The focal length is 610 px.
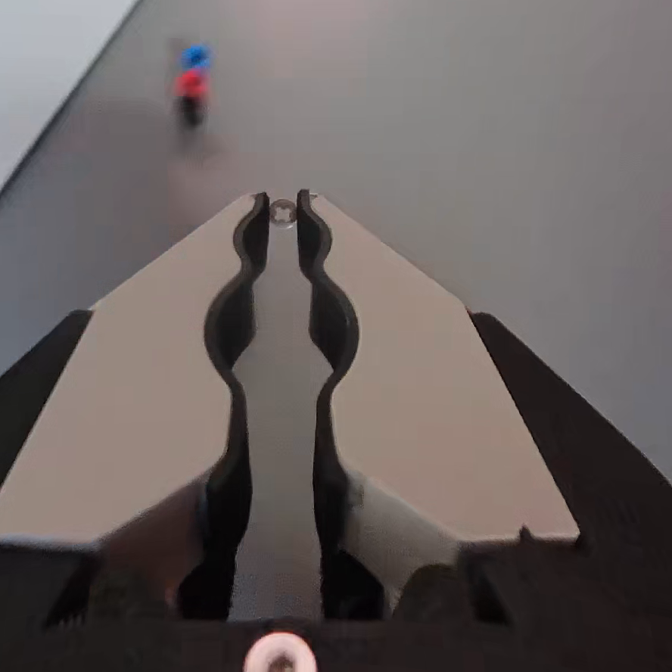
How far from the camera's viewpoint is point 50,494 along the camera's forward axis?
69 millimetres

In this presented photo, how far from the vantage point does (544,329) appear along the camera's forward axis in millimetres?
182

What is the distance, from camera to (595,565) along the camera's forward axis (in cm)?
6.9

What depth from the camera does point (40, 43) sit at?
0.17m

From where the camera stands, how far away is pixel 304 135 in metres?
0.18

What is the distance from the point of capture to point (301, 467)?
168 millimetres

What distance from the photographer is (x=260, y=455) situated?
16.7 centimetres
